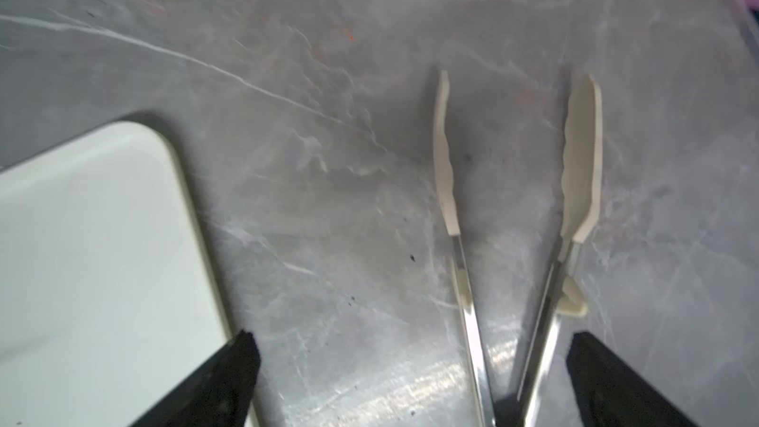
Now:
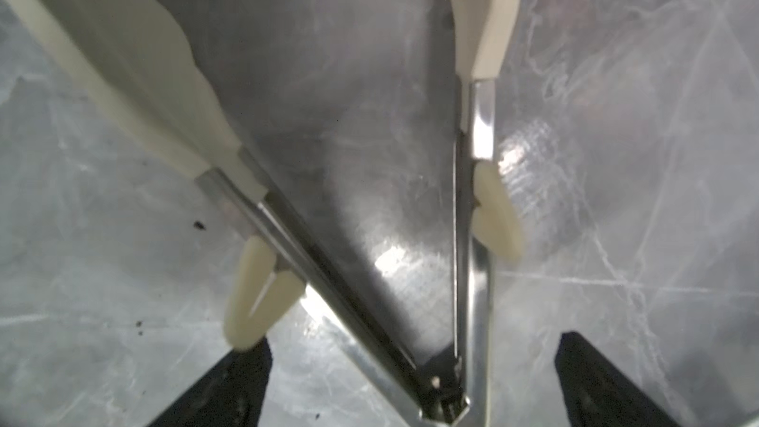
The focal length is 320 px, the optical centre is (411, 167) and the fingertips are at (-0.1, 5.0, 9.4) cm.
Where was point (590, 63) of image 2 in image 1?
[621, 255]
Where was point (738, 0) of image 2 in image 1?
[695, 254]
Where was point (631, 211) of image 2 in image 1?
[637, 346]
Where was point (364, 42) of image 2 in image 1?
[520, 207]
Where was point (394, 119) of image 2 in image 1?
[523, 245]
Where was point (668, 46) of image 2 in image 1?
[660, 262]
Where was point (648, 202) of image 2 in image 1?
[647, 341]
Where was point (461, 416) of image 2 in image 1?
out of view
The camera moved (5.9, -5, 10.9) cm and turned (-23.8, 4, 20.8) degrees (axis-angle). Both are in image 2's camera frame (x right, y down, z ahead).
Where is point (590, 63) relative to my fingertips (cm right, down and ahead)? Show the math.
Match in image 1: (621, 255)
Lens distortion: small, but non-square pixels can throw off triangulation
Estimated depth ~ 9.6 cm
Right of the camera ~ 5.4 cm
Down from the camera ~ -2.9 cm
Offset = (right, down, depth) - fingertips = (5.4, -2.9, 9.6) - (-0.1, 5.0, 9.4) = (5.5, -7.9, 0.2) cm
If I closed now, would that point be between the fingertips? no
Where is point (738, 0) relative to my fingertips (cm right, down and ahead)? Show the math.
Match in image 1: (695, 254)
Lens distortion: small
Without the rotation = (695, 254) rotated by (23.8, -4, -20.8) degrees = (656, 20)
Shift in x = 656 - 738 = -82 px
Pixels from centre = 656 - 411 = 245 px
Depth = (focal length * move right - pixels from centre * move ahead) / shift = (320 * 5.9 - 245 * 10.9) / (-82) = (1888 - 2670.5) / (-82) = -782.5 / (-82) = 9.5 cm
Right of the camera ~ 9.8 cm
Down from the camera ~ -4.7 cm
Offset = (right, down, depth) - fingertips = (9.8, -4.7, 9.5) - (-0.1, 5.0, 9.4) = (9.9, -9.7, 0.1) cm
If I closed now, would that point be between the fingertips? no
